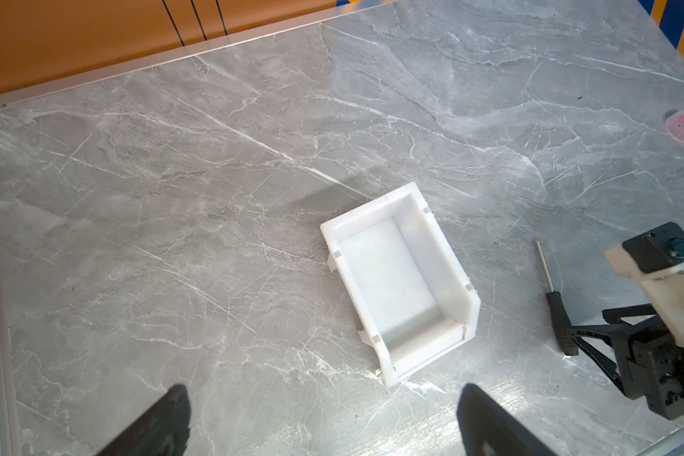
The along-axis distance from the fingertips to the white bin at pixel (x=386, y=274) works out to 24.8 centimeters.
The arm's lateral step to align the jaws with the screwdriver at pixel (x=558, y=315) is 29.4 centimeters right.
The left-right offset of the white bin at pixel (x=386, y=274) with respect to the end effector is 7.3 centimeters right.
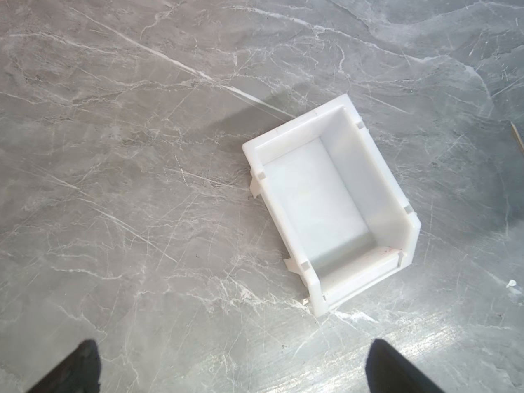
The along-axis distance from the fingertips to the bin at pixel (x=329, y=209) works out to 23.4 centimeters.
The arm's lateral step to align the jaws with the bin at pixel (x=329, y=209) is 10.8 centimeters right.
